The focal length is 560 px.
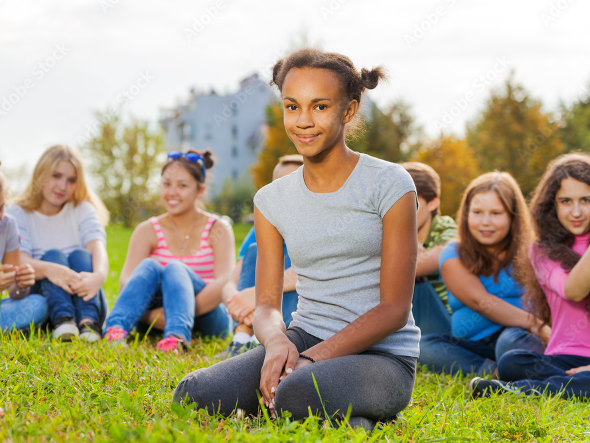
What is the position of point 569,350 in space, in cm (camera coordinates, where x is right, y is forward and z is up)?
(167, 343, -78)

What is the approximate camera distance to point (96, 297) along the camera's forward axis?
437 centimetres

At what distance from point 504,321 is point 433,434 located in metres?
1.89

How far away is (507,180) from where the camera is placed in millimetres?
4182

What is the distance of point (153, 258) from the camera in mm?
4700

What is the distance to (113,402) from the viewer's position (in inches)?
89.9

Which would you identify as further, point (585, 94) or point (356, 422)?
point (585, 94)

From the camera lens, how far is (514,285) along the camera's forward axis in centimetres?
397

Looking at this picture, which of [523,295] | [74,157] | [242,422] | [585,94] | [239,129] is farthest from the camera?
[239,129]

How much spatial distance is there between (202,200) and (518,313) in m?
2.97

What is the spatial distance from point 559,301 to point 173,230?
9.92ft

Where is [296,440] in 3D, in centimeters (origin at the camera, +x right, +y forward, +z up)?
(0, 175, -68)

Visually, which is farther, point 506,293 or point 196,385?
point 506,293

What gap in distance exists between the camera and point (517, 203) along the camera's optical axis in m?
4.08

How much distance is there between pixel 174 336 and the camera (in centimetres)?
376

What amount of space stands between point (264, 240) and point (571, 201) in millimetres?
2255

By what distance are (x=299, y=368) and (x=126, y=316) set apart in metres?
2.17

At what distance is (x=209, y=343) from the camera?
4186 mm

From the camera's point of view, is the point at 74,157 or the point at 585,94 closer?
the point at 74,157

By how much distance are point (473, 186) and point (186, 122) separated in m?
46.2

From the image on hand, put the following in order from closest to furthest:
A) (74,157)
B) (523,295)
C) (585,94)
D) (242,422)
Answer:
(242,422)
(523,295)
(74,157)
(585,94)

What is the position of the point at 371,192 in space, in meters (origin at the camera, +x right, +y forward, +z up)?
(0.31, 2.24, 0.12)

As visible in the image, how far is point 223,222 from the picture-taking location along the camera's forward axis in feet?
15.7
